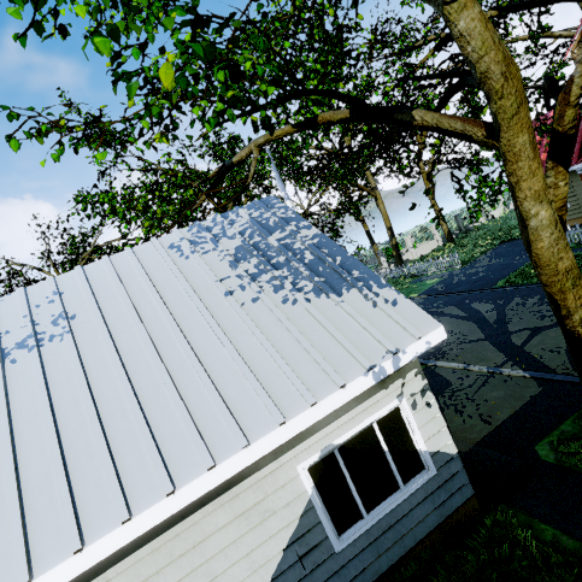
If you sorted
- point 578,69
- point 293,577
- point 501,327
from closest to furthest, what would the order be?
point 293,577 < point 578,69 < point 501,327

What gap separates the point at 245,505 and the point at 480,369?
891cm

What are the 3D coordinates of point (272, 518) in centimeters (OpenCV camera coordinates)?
(-25, 305, 505)

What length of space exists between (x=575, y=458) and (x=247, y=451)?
587 cm

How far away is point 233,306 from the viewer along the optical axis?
243 inches

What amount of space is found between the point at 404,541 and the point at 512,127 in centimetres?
636

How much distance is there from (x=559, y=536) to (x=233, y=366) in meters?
5.20

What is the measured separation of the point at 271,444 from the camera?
4650mm

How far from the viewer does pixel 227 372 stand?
5311 mm

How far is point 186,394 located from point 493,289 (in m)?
17.4

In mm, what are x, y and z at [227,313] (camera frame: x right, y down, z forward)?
(-1033, 377, 6134)

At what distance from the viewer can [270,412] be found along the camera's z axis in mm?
4808

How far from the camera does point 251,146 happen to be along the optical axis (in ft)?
31.2

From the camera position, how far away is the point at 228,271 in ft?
22.6

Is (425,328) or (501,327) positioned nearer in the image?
(425,328)

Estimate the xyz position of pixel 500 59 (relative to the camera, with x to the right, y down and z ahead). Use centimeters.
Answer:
(296, -327, 567)

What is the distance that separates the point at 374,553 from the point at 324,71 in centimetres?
1003

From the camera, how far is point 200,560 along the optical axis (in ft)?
15.3

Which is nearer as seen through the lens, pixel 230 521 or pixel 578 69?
pixel 230 521

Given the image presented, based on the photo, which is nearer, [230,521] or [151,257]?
[230,521]

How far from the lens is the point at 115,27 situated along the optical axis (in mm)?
2748

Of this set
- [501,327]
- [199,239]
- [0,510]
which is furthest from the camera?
[501,327]

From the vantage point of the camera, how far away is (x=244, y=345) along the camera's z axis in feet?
18.6
